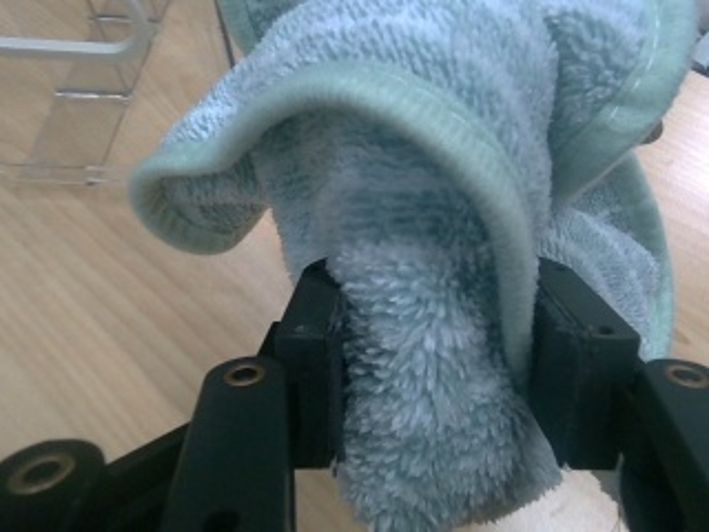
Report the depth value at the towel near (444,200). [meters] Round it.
Approximately 0.08 meters

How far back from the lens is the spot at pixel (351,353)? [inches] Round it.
Approximately 3 inches

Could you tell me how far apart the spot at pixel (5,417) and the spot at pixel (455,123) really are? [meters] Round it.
Approximately 0.25 meters

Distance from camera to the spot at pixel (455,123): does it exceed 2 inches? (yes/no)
Yes

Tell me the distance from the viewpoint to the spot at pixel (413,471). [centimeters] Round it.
Approximately 8 centimeters

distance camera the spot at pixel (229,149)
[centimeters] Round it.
Approximately 9 centimeters

